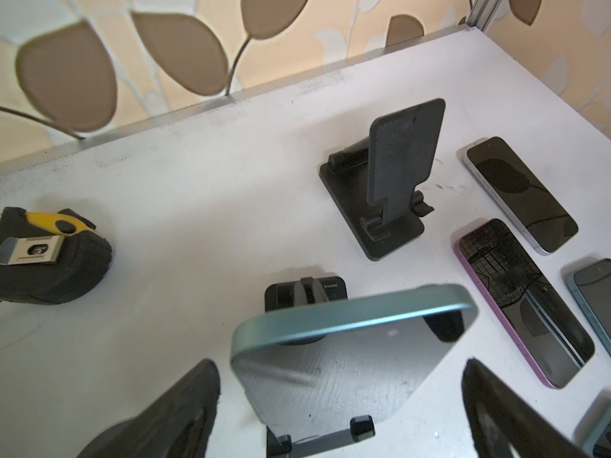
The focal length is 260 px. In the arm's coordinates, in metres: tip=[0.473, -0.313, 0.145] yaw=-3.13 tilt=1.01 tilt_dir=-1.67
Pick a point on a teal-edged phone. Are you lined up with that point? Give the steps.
Teal-edged phone: pixel (345, 348)
Going straight down, the gripper lands at: (339, 375)
Offset right in the image ~ -0.004 m
Offset up in the image ~ 0.005 m
Image right, in the arm's axes = (cos(yaw), sin(yaw)) = (cos(-3.13), sin(-3.13)) = (-1.000, -0.012)
Image up, in the arm's axes = (-sin(yaw), cos(yaw)) = (0.012, -1.000)
Move = offset right * image right + offset up * image up = -0.004 * (-1.000, -0.012) + 0.005 * (0.012, -1.000) = (0.004, -0.005) m
Target = tip + move = (0.473, -0.313) + (0.004, -0.005) = (0.477, -0.318) m
Distance to move = sqrt(0.004**2 + (-0.005)**2) = 0.006 m
Lined up (within 0.02 m)? 0.006 < 0.02, so yes
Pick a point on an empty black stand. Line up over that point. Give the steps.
Empty black stand: pixel (400, 170)
Going straight down, the gripper lands at: (339, 375)
Offset right in the image ~ 0.057 m
Offset up in the image ~ 0.136 m
Image right, in the arm's axes = (cos(yaw), sin(yaw)) = (cos(-3.13), sin(-3.13)) = (-1.000, -0.012)
Image up, in the arm's axes = (-sin(yaw), cos(yaw)) = (0.012, -1.000)
Move = offset right * image right + offset up * image up = 0.057 * (-1.000, -0.012) + 0.136 * (0.012, -1.000) = (-0.055, -0.137) m
Target = tip + move = (0.473, -0.313) + (-0.055, -0.137) = (0.418, -0.450) m
Distance to move = sqrt((-0.055)**2 + (-0.137)**2) = 0.148 m
Lined up already (within 0.02 m)? 0.148 >= 0.02, so no
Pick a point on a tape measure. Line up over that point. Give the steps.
Tape measure: pixel (43, 262)
Going straight down, the gripper lands at: (339, 375)
Offset right in the image ~ -0.190 m
Offset up in the image ~ 0.068 m
Image right, in the arm's axes = (cos(yaw), sin(yaw)) = (cos(-3.13), sin(-3.13)) = (-1.000, -0.012)
Image up, in the arm's axes = (-sin(yaw), cos(yaw)) = (0.012, -1.000)
Move = offset right * image right + offset up * image up = -0.190 * (-1.000, -0.012) + 0.068 * (0.012, -1.000) = (0.191, -0.066) m
Target = tip + move = (0.473, -0.313) + (0.191, -0.066) = (0.664, -0.379) m
Distance to move = sqrt(0.191**2 + (-0.066)**2) = 0.202 m
Lined up already (within 0.02 m)? 0.202 >= 0.02, so no
